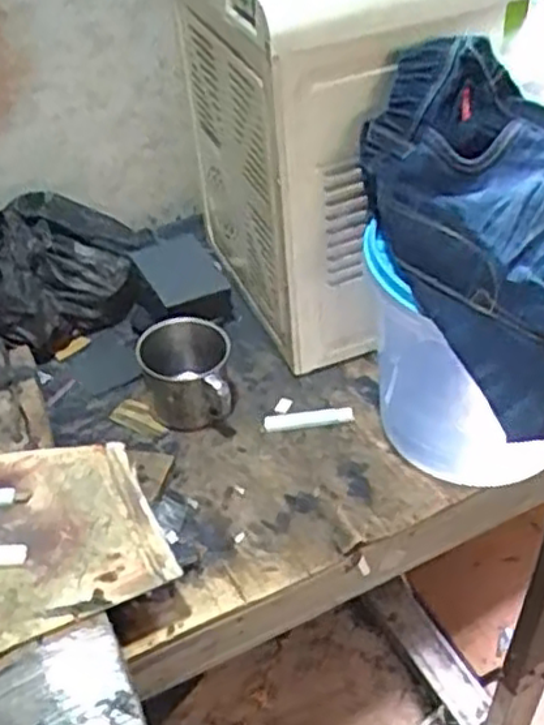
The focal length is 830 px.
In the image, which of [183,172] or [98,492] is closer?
[98,492]

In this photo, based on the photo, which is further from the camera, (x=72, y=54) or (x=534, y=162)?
(x=72, y=54)

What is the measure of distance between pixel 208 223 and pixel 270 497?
0.35 m

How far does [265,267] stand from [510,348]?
1.029ft

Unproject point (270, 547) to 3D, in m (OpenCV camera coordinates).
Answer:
(-0.001, 0.151, 0.676)

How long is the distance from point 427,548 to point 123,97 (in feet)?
2.10

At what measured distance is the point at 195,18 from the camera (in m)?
0.75

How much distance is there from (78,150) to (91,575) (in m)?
0.57

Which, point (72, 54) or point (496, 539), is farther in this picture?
point (496, 539)

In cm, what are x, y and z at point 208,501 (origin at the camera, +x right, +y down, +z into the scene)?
(-5.6, 12.1, 72.0)

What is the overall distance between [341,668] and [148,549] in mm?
943

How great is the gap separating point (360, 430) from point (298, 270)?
157 millimetres

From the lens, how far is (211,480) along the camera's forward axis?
0.74 m

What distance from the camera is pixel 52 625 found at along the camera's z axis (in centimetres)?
57.1

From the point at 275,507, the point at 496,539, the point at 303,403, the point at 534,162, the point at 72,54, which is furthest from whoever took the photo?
the point at 496,539

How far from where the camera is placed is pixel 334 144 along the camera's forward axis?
26.63 inches

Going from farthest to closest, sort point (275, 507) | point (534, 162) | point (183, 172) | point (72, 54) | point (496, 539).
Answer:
point (496, 539)
point (183, 172)
point (72, 54)
point (275, 507)
point (534, 162)

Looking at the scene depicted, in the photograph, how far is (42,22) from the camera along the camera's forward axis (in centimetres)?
90.7

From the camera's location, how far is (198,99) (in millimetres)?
821

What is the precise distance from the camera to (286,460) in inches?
29.42

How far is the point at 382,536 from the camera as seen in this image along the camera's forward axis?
68.5 cm

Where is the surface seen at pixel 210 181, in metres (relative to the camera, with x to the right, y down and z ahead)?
(-0.064, -0.188, 0.879)

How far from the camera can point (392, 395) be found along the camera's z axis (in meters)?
0.73
